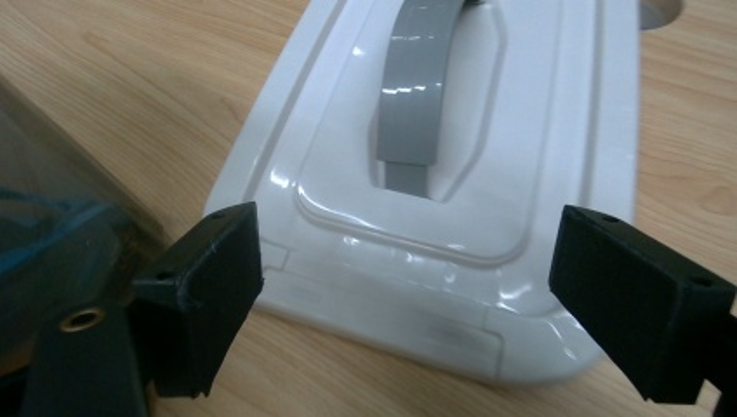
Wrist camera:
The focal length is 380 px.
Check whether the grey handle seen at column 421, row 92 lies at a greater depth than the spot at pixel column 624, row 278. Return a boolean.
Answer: True
